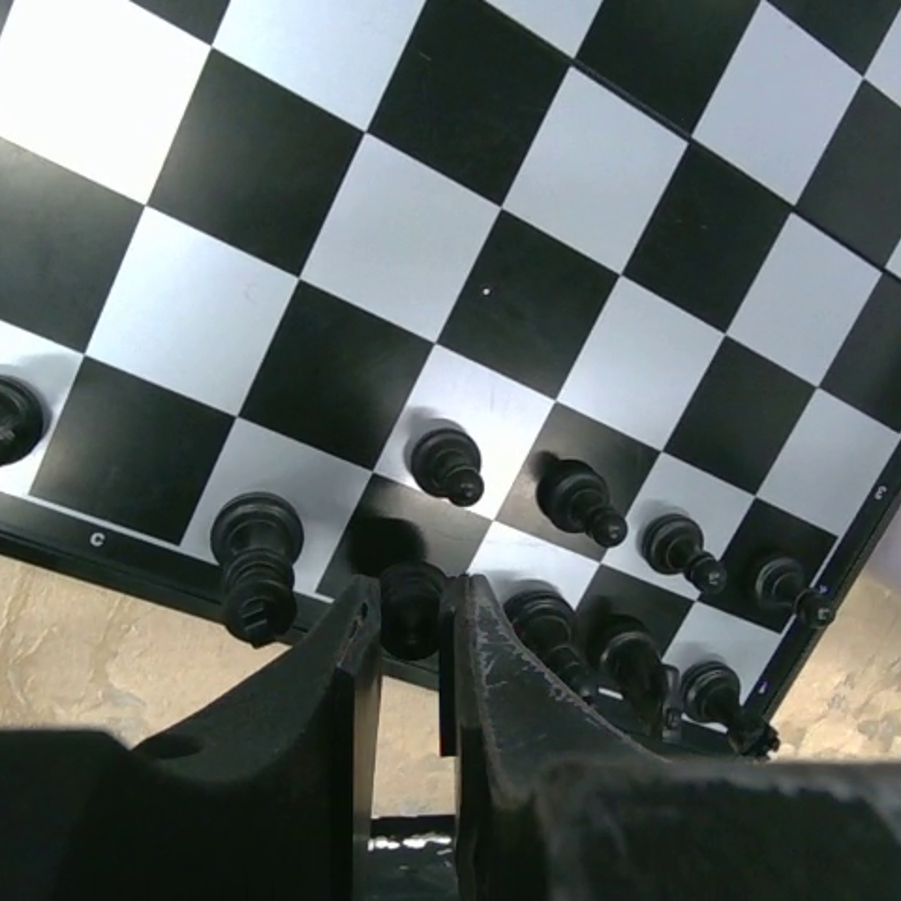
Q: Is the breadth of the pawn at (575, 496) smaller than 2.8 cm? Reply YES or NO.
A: YES
